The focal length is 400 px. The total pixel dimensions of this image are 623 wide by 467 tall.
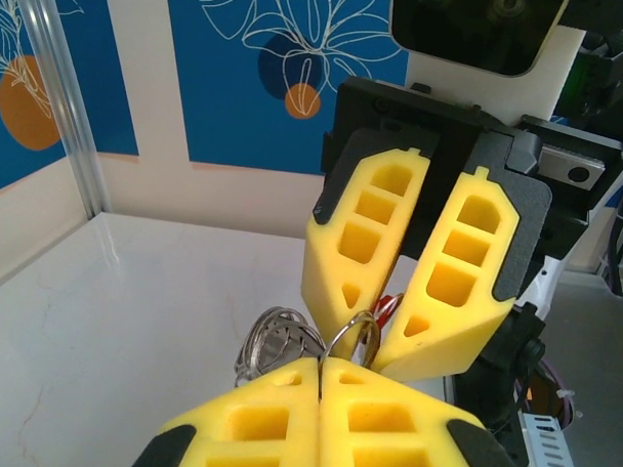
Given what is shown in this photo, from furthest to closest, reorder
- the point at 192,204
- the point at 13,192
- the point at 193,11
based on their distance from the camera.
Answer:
1. the point at 192,204
2. the point at 13,192
3. the point at 193,11

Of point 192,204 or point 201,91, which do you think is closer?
point 201,91

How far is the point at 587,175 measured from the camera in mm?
130

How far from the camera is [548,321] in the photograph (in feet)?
2.014

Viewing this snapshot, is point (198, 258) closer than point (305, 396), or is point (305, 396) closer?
point (305, 396)

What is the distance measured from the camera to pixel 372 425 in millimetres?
74

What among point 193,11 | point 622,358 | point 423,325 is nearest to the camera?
point 423,325

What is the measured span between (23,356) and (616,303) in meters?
0.893

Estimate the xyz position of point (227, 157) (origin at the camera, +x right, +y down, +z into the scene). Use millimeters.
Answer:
(-161, -147, 777)

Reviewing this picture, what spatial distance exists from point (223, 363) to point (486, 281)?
0.493 metres

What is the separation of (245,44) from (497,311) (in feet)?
2.207

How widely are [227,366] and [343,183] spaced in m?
0.472

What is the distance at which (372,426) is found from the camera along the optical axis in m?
0.074

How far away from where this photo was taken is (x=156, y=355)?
54.6cm

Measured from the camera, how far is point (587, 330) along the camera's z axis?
0.598 metres

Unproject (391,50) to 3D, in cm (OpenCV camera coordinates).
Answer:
(12.4, -28.3, 61.7)

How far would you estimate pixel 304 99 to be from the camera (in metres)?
0.688

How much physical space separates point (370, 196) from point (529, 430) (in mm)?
480

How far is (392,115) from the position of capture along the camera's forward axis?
0.138 metres

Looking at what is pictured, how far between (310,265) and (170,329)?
1.746ft

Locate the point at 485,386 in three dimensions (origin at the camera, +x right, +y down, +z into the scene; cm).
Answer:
(20.0, 17.6, 46.0)

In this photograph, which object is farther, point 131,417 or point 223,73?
point 223,73

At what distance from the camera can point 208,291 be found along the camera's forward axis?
0.663m
